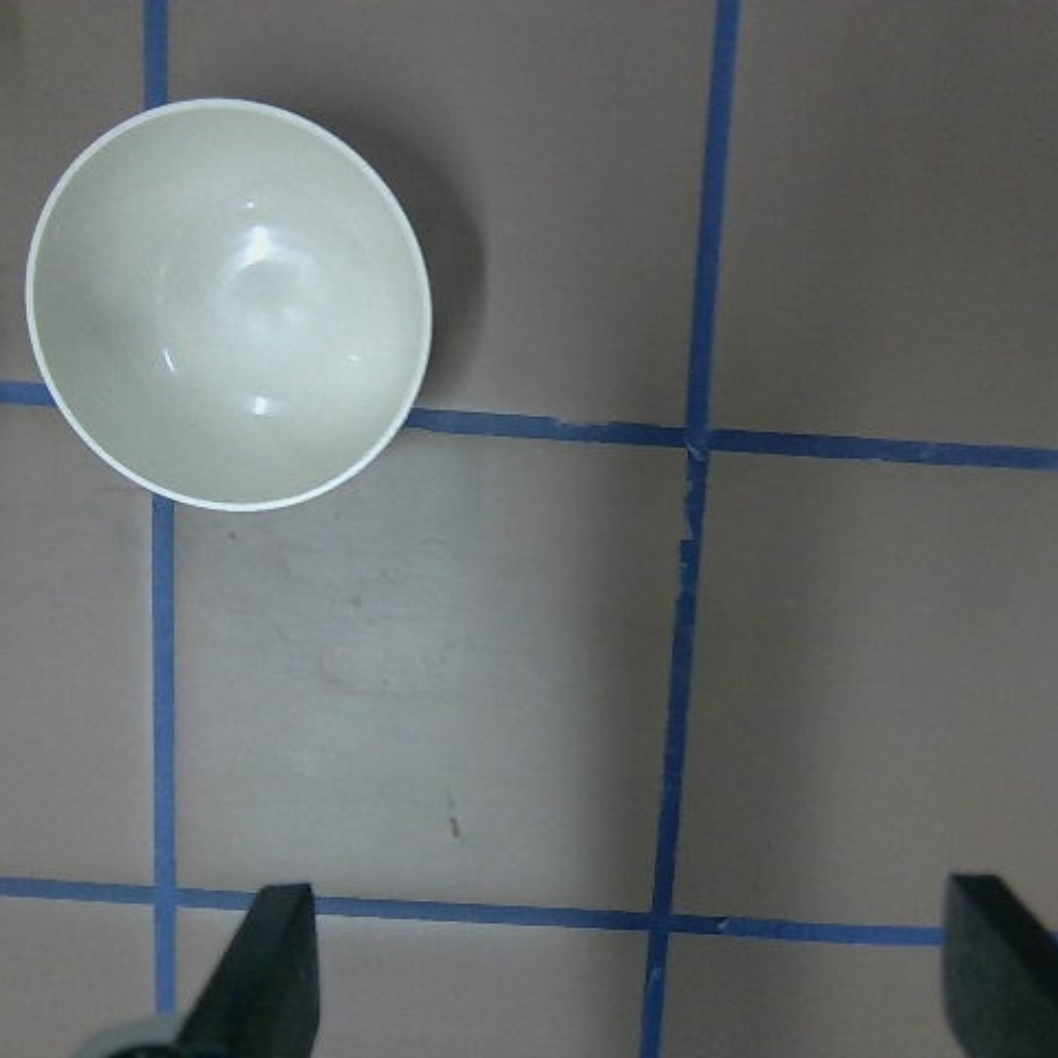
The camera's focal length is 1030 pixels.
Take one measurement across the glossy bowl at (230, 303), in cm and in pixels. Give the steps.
True span ≈ 15.6 cm
Opposite edges: (229, 100), (229, 510)
Apparent span = 510 - 100 = 410 px
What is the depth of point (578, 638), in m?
0.48
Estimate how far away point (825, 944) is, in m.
0.52
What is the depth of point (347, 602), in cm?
47.7
